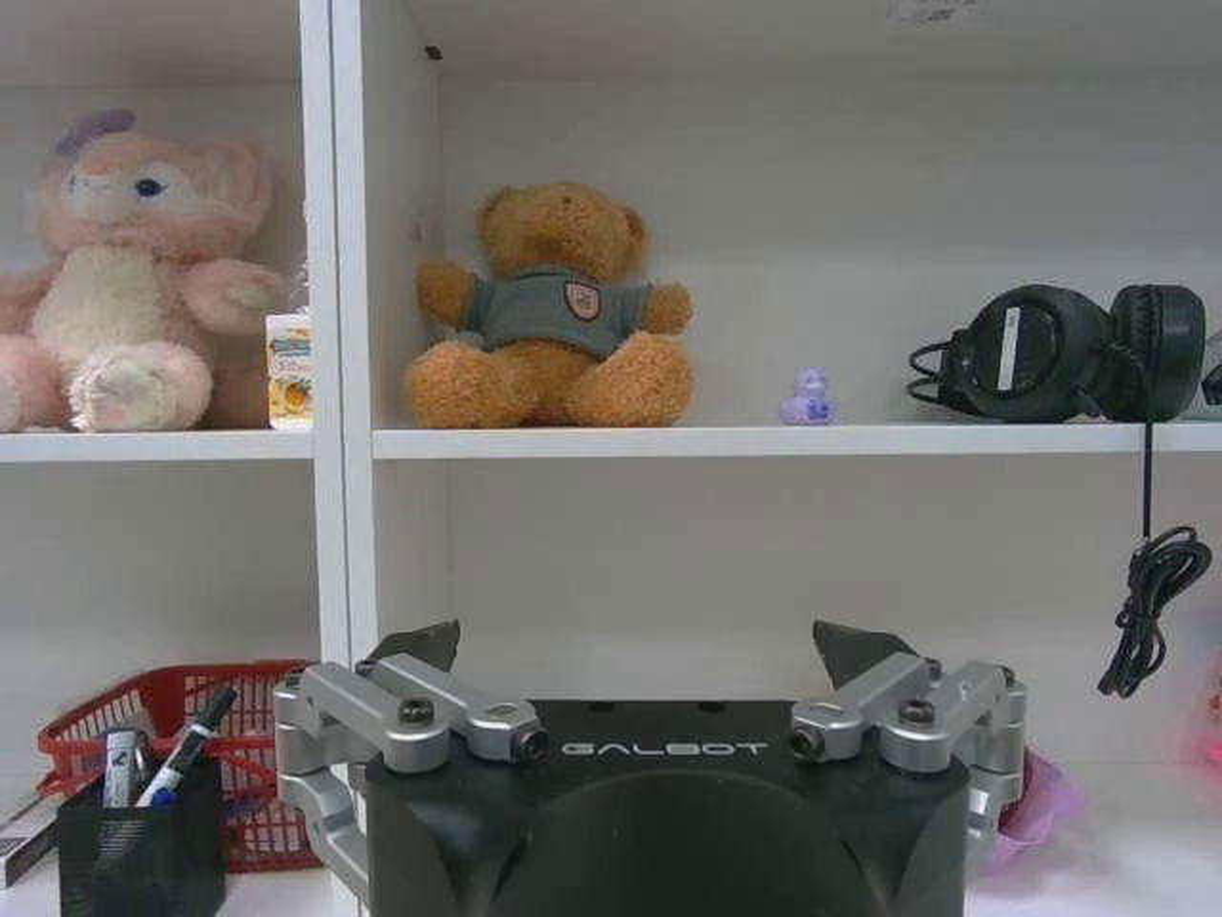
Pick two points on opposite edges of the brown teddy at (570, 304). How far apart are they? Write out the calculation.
Actual size: about 22.1 cm
Opposite edges: (421, 306), (691, 303)
Size in pixels = sqrt((691 - 421)^2 + (306 - 303)^2) = 270 px
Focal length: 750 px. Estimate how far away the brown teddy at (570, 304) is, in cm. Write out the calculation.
Distance = focal length * actual size / size in pixels = 750 * 22.1 / 270 = 61.4 cm
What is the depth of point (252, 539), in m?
0.732
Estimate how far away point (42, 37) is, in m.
0.617
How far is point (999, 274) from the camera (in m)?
0.712
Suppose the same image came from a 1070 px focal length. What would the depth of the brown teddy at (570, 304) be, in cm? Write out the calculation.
Distance = focal length * actual size / size in pixels = 1070 * 22.1 / 270 = 87.6 cm
